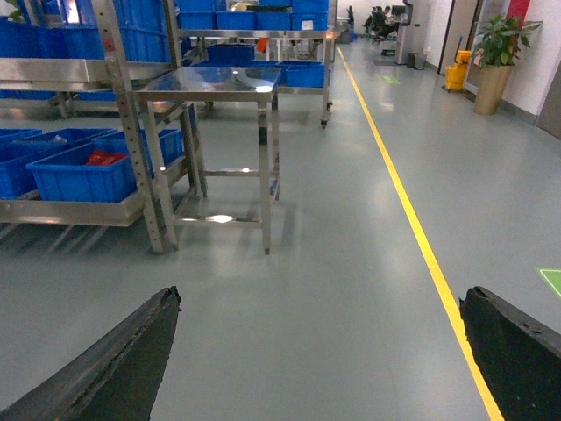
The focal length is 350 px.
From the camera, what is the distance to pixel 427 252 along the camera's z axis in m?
1.770

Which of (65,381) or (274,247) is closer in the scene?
(65,381)

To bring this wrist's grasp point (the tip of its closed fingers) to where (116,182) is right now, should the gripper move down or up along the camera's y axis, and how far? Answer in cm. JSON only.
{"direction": "up", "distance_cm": 16.9}

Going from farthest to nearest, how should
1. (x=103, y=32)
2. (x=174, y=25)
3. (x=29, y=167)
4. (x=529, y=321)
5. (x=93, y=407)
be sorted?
1. (x=174, y=25)
2. (x=29, y=167)
3. (x=103, y=32)
4. (x=529, y=321)
5. (x=93, y=407)

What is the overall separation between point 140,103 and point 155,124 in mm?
103

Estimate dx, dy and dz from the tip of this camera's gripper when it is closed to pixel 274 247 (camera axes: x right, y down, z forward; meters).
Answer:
(-0.069, 0.130, 1.697)

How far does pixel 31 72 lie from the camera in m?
1.177

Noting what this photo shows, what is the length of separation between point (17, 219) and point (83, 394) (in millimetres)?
1812

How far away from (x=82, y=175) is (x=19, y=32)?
708 millimetres

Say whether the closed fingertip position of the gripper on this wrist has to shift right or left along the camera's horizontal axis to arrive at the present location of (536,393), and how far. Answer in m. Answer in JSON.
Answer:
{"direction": "right", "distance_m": 0.045}

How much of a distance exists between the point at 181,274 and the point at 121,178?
1.634ft

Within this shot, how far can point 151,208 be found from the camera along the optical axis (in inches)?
62.79

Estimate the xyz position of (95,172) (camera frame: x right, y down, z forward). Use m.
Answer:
(-0.772, -0.184, 1.416)

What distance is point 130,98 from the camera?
1.351 metres

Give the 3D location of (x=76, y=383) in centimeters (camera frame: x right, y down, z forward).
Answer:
(-3.8, 3.0, 6.4)

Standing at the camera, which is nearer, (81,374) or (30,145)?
(81,374)

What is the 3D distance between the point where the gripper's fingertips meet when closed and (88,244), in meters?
2.013

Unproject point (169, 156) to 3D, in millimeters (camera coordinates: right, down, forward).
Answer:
(-686, -360, 2065)

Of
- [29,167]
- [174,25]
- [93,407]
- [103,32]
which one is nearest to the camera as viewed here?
[93,407]

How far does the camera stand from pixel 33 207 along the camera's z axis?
4.814ft

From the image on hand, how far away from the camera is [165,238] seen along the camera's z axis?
1.788m

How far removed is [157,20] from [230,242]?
3.848 ft

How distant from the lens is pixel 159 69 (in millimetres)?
1666

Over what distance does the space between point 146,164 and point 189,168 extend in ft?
2.118

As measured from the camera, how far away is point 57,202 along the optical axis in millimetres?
1457

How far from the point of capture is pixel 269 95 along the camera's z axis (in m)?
1.337

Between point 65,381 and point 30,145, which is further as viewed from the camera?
point 30,145
